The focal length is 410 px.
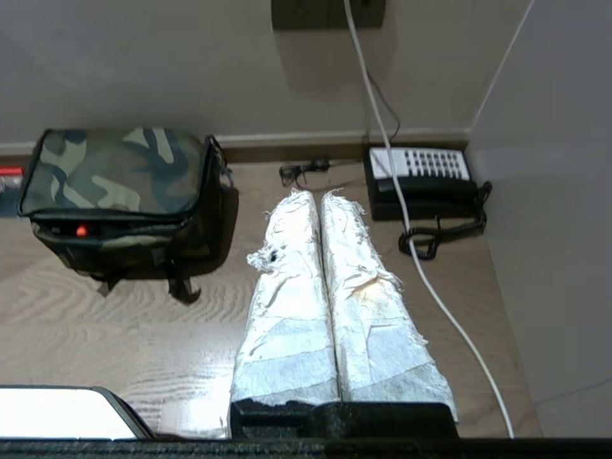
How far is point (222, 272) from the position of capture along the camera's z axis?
2.584 ft

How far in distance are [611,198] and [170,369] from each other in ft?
2.239

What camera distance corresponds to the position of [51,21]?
0.621m

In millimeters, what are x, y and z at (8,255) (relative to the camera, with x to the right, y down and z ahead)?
(-607, 54, 797)

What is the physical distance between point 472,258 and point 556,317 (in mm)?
209

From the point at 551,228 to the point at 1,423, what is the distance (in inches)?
29.24

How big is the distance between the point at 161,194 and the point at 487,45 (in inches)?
23.63

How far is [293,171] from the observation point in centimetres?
90.9

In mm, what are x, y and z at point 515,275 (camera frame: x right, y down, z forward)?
(358, 80, 725)

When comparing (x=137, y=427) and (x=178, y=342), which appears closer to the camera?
(x=137, y=427)

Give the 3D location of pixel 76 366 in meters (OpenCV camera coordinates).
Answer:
(-0.401, 0.239, 0.691)

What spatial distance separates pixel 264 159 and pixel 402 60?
35.2 centimetres

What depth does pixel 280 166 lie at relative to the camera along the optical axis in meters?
0.914

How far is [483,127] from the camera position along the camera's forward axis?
2.684 ft

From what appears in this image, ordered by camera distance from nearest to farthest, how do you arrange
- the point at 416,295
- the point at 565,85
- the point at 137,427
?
the point at 137,427 < the point at 565,85 < the point at 416,295

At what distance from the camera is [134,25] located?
63.6 centimetres

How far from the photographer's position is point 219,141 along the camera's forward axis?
34.17 inches

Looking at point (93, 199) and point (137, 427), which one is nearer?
point (137, 427)

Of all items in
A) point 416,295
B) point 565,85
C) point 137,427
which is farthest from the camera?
point 416,295

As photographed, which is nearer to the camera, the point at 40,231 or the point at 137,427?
the point at 137,427

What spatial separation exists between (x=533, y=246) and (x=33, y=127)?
96.3 centimetres

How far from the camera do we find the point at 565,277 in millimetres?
592

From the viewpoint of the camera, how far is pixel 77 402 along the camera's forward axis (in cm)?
42.5
